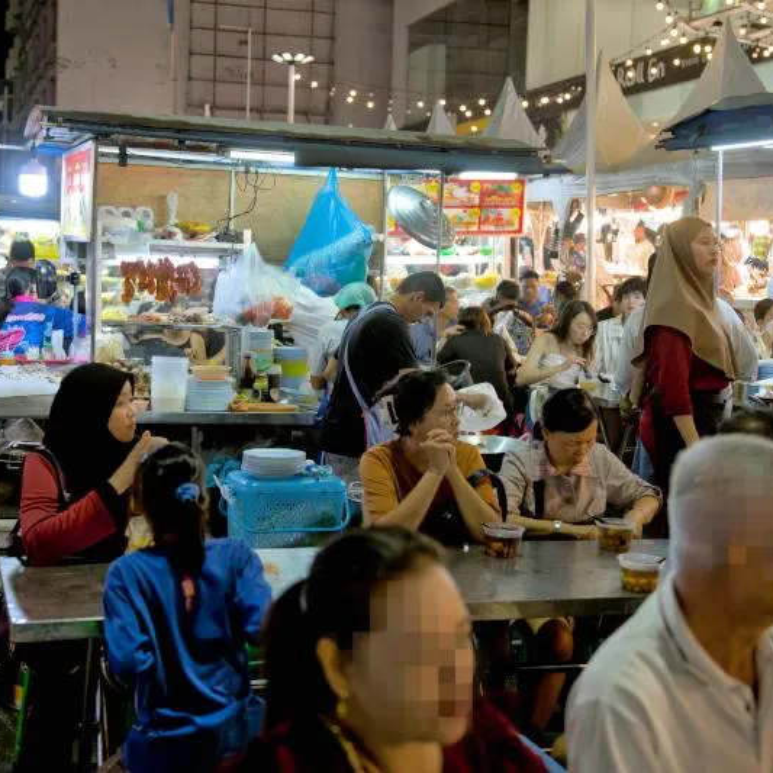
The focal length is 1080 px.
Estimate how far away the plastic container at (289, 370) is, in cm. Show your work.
Opposite edges: (292, 345), (292, 389)
Real size ≈ 35.2 cm
Size in the image = 389 - 345 = 44 px
Distance = focal length × real size / size in the image = 1080 × 35.2 / 44 = 864.0 cm
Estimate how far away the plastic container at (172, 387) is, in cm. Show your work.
Opposite edges: (169, 356), (169, 412)
Real size ≈ 39.4 cm
Size in the image = 412 - 356 = 56 px
Distance = focal length × real size / size in the image = 1080 × 39.4 / 56 = 759.9 cm
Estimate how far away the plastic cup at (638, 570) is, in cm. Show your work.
Opposite edges: (617, 560), (664, 560)
Real size ≈ 17.2 cm
Size in the image = 664 - 617 = 47 px
Distance = focal length × real size / size in the image = 1080 × 17.2 / 47 = 395.2 cm
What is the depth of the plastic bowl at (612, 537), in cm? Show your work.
Opposite edges: (597, 535), (634, 535)
Real size ≈ 15.4 cm
Size in the image = 634 - 597 = 37 px
Distance = focal length × real size / size in the image = 1080 × 15.4 / 37 = 449.5 cm
